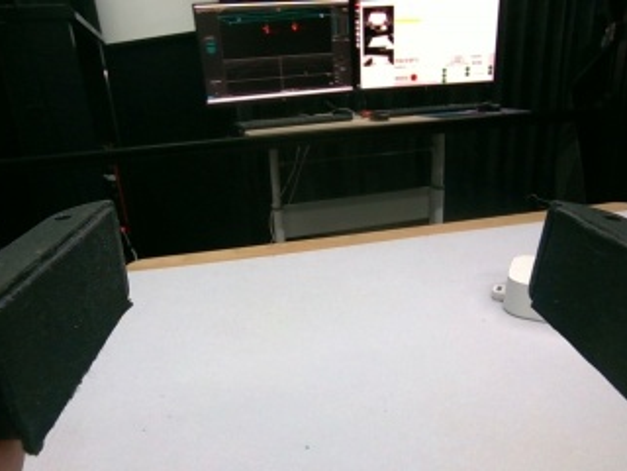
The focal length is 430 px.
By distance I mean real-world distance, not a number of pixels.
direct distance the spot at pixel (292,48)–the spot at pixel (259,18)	0.6 ft
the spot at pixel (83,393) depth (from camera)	0.9 ft
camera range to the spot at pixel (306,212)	6.6 ft
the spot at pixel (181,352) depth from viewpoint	1.1 ft
